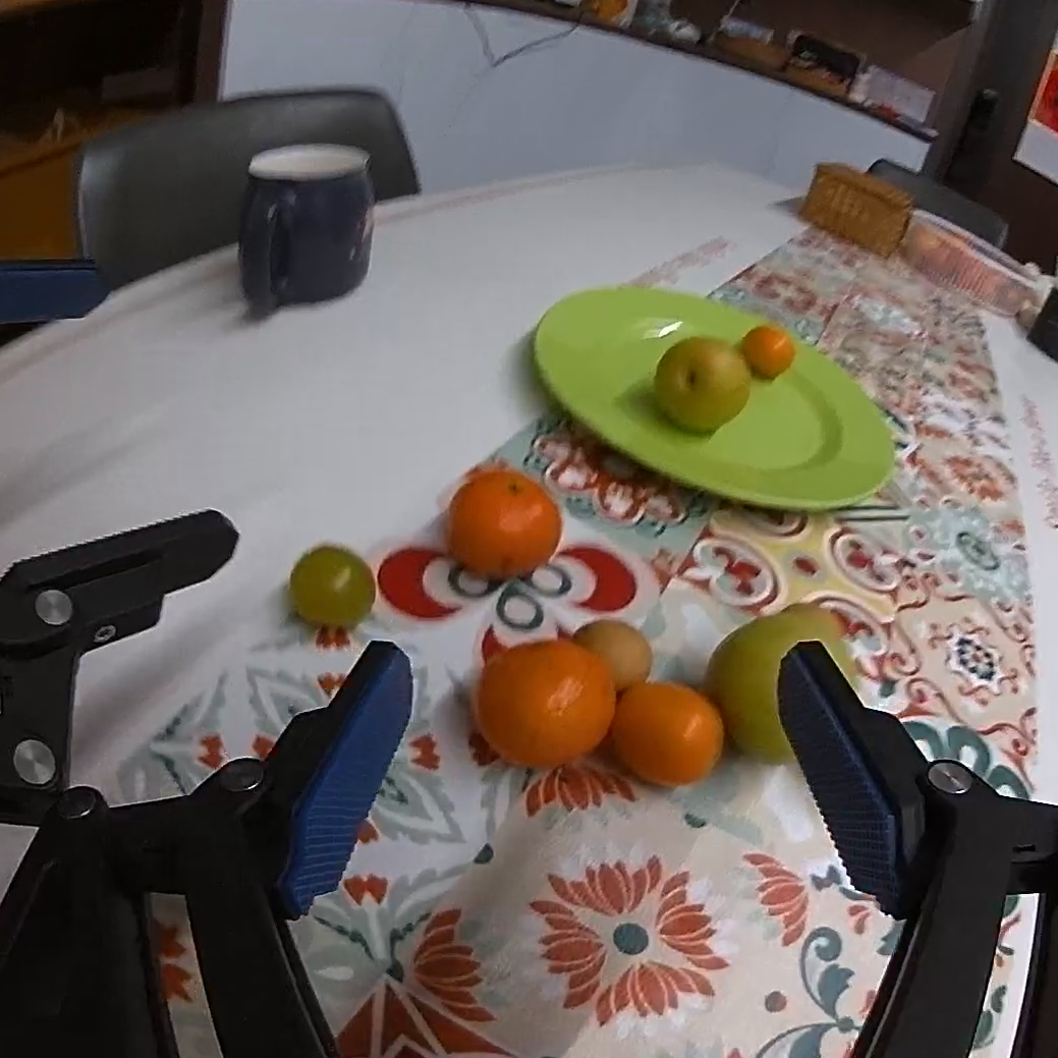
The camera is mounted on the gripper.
To make the black mug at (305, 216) bump the larger orange at (543, 703) by a sideways shove, should the shove go rightward or leftward, as the camera sees it? Rightward.
Which would use up more space in a suitcase: the larger orange at (543, 703) or the black mug? The black mug.
Scanning the photo from the right edge inward, does the smooth green apple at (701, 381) show up later than the black mug? No.
Which one is the better candidate to be covered up by placing the other over it, the larger orange at (543, 703) or the black mug? The larger orange.
With col = int(2 * x / width), which index would the smooth green apple get, column 0 or column 1? Column 1.
Stitching this image onto the left end of a panorama, would the plate at (809, 441) sit nearer the stitch line than the far edge? Yes.
